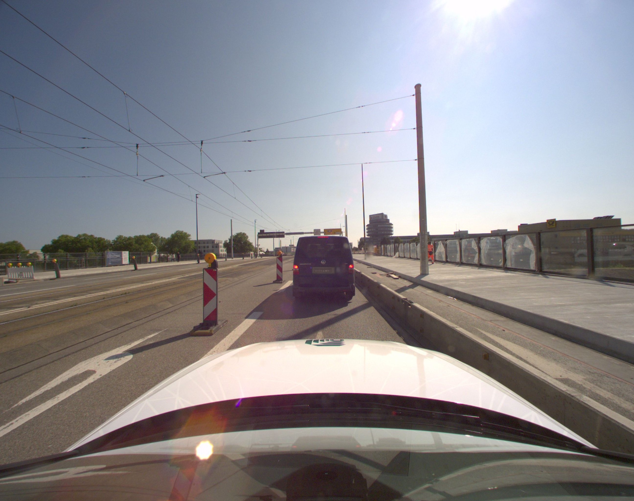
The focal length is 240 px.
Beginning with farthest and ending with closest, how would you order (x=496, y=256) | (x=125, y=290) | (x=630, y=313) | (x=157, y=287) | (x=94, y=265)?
(x=94, y=265) > (x=496, y=256) > (x=157, y=287) > (x=125, y=290) > (x=630, y=313)

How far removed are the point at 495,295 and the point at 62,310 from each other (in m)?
11.1

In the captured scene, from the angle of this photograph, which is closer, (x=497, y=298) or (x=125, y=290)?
(x=497, y=298)

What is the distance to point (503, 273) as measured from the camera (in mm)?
10892

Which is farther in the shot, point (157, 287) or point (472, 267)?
point (472, 267)

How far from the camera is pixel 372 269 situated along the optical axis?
18.4 metres

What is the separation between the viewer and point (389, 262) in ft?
73.8

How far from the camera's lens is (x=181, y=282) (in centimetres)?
1049

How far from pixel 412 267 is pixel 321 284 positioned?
11.4m

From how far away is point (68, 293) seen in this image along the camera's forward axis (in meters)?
8.45

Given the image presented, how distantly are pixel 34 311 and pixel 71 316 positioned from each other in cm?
164

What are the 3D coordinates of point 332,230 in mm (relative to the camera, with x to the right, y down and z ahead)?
(3605, -6136, 78753)

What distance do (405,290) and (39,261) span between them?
3338 cm

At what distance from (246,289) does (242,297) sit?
1502 millimetres

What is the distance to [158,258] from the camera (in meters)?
39.4

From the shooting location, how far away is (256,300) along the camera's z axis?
733 centimetres

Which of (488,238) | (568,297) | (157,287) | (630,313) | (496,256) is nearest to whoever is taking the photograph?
(630,313)

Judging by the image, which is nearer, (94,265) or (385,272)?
(385,272)

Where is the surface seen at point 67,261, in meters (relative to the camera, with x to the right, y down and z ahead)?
(-27.46, 1.32, 25.64)

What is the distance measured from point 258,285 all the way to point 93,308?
5.19 metres

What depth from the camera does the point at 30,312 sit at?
18.5ft

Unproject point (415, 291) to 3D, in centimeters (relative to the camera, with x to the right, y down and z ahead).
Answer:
(337, 151, 853)

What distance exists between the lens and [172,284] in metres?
9.81
